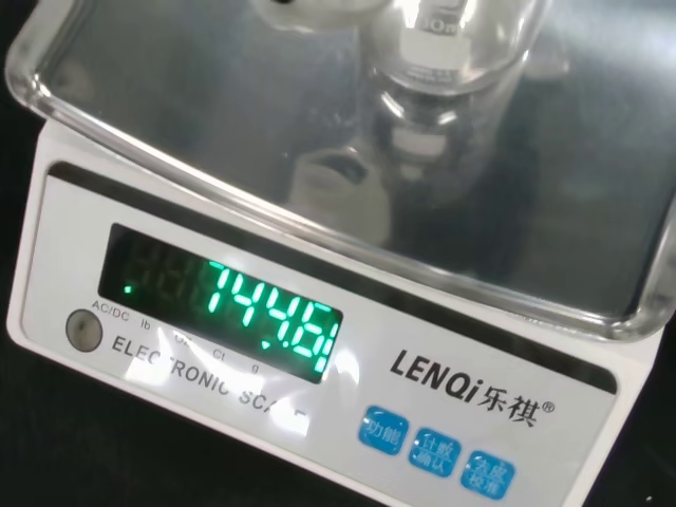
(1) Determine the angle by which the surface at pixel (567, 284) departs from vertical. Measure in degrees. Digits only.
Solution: 79
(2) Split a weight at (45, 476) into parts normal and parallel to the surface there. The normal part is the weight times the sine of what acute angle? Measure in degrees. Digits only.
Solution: 90
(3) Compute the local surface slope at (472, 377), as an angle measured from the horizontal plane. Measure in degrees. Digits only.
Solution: 29
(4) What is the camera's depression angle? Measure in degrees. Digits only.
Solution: 75
